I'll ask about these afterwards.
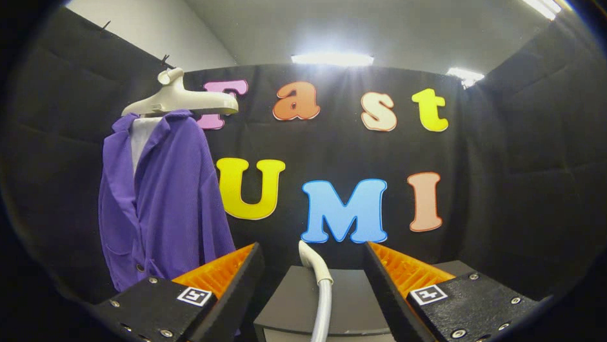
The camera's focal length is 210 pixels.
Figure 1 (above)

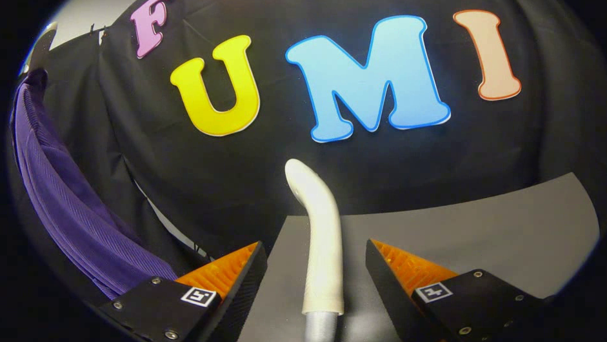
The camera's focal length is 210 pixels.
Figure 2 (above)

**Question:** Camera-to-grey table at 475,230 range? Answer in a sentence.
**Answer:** I'd say 8.0 in.

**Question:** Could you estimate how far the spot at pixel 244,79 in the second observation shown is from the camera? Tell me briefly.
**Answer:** Looks like 19.7 in.

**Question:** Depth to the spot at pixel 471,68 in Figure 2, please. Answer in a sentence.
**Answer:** It's roughly 12.4 in from the lens.

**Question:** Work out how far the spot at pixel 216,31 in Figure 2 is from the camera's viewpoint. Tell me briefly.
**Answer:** About 17.1 in.

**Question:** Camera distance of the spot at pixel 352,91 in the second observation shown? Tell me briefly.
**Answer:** 17.6 in or so.

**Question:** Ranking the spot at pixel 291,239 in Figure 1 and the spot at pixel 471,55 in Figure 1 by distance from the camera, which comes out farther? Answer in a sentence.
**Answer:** I'd go with the spot at pixel 471,55 in Figure 1.

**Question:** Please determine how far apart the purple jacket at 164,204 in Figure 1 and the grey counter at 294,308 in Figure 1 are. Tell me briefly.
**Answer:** Best guess: 13.1 in.

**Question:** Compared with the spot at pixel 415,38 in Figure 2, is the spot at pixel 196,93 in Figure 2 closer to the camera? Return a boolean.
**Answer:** false

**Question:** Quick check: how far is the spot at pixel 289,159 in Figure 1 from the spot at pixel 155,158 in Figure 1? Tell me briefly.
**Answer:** Somewhere around 23.6 in.

